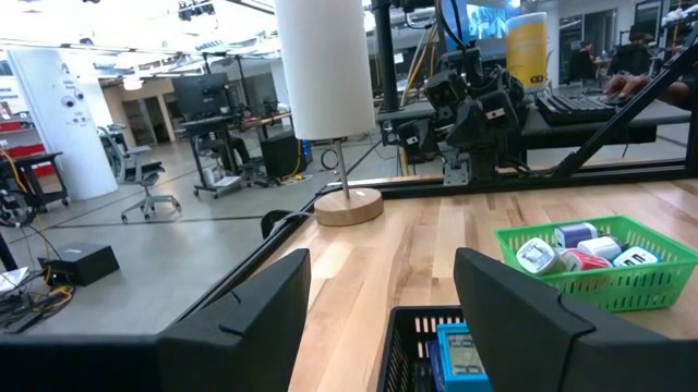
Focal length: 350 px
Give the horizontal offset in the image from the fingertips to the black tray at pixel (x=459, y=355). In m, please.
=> Around 0.067 m right.
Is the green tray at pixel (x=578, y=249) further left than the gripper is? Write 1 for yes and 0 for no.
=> 0
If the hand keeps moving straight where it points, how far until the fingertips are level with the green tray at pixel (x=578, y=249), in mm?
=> 210 mm or so.
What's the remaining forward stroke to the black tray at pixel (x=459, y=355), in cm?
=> The black tray at pixel (x=459, y=355): 10.5 cm.
